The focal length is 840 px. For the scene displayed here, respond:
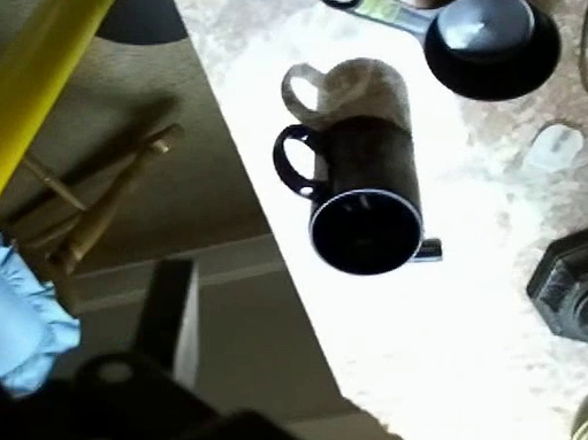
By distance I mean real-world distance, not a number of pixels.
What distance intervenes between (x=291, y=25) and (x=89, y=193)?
0.793 metres

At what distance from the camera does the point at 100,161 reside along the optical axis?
144.9cm

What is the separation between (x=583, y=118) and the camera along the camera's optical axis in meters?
0.647

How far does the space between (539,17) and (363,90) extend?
0.443 ft

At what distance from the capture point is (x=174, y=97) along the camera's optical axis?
1.365 m

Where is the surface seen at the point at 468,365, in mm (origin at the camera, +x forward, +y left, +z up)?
(822, -167, -140)

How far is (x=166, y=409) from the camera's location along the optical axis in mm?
106

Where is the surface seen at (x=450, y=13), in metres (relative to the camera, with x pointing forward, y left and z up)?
(0.595, -0.110, 0.146)

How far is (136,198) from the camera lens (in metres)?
1.510

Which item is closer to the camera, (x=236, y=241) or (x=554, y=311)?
(x=554, y=311)

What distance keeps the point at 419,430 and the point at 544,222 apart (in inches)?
11.44

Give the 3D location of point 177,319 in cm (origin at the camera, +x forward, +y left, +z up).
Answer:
(13.2, 1.8, -1.6)

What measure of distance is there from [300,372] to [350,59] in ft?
2.828

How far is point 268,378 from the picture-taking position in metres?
1.420

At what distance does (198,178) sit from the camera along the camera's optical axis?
1478mm

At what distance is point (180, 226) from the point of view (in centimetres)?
155.6

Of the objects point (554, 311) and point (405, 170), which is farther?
point (554, 311)

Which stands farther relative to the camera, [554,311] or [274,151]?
[554,311]

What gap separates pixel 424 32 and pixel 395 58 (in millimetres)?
55

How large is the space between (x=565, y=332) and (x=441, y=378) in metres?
0.145

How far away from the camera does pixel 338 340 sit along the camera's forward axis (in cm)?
81.2

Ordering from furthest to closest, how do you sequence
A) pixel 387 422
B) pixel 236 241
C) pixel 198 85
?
pixel 236 241 > pixel 198 85 > pixel 387 422

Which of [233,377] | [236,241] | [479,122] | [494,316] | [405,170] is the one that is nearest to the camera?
[405,170]
